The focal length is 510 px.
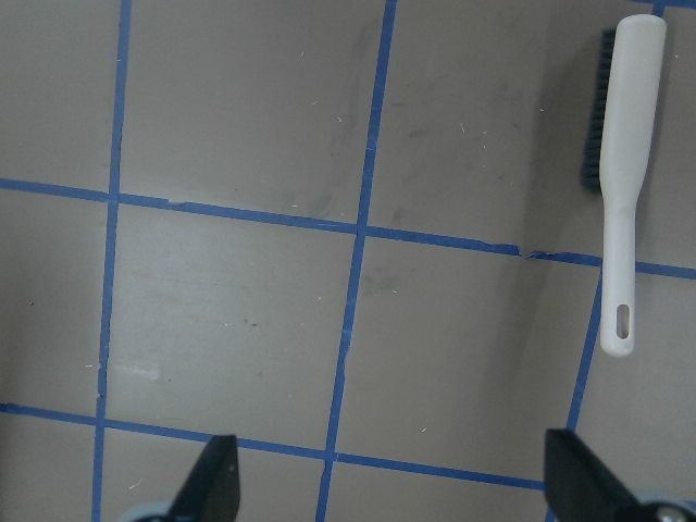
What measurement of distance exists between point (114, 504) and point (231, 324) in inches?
9.73

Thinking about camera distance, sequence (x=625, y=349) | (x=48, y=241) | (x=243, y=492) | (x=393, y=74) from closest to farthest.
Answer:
(x=625, y=349) < (x=393, y=74) < (x=48, y=241) < (x=243, y=492)

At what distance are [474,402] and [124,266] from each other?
0.378m

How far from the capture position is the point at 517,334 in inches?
19.61

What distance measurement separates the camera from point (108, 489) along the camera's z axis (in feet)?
1.794

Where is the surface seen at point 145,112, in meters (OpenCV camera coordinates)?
(-0.193, -0.142, 0.477)

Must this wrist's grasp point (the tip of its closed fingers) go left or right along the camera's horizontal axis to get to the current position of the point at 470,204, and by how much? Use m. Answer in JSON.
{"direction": "right", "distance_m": 0.102}

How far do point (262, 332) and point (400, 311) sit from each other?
14.0 cm

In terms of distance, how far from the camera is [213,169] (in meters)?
0.484

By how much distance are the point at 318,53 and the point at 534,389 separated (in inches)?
15.24

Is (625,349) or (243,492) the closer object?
(625,349)

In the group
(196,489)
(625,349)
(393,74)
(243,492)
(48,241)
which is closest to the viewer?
(196,489)

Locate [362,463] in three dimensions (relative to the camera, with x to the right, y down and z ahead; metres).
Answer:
(0.014, 0.210, 0.528)

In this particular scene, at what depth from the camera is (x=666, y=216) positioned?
47.3cm

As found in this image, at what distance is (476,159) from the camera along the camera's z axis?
0.472 metres

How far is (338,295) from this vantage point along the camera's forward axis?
0.499m

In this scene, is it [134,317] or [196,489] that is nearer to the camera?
[196,489]

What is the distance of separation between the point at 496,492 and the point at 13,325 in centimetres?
53.0

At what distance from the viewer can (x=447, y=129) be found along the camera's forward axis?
0.469 metres

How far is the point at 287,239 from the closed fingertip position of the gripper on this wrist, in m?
0.349

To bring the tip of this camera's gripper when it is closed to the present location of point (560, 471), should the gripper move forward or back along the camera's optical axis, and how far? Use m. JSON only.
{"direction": "back", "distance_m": 0.026}

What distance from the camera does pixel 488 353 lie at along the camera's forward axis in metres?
0.502

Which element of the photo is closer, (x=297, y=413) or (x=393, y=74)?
(x=393, y=74)

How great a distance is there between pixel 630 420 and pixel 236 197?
45.1cm

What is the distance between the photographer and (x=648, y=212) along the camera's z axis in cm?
47.3

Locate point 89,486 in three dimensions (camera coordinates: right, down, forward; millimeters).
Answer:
(-283, 244, 547)

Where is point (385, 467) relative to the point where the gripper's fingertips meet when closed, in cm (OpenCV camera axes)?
(2.5, 15.6, 36.8)
